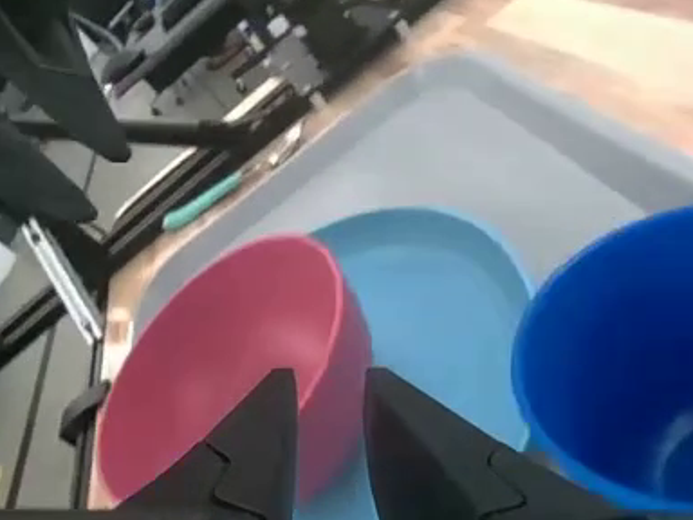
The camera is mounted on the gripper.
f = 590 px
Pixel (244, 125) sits 0.62 metres from the camera.
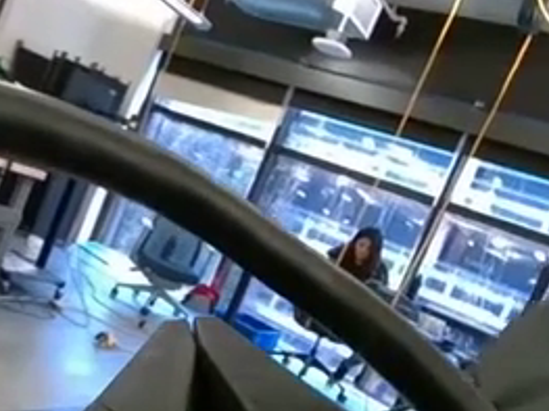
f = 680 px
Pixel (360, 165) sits 4.74 metres from the camera.
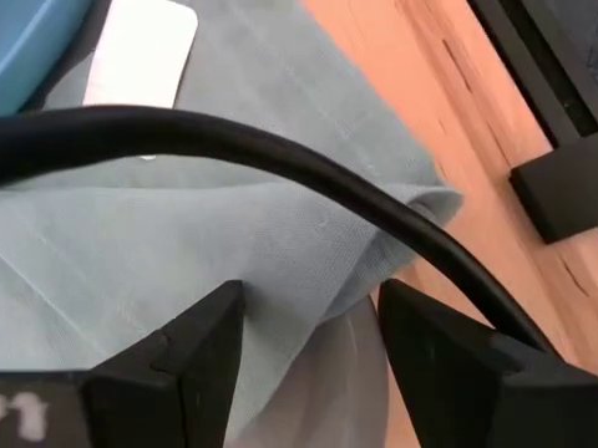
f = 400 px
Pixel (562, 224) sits 0.12 metres from the camera.
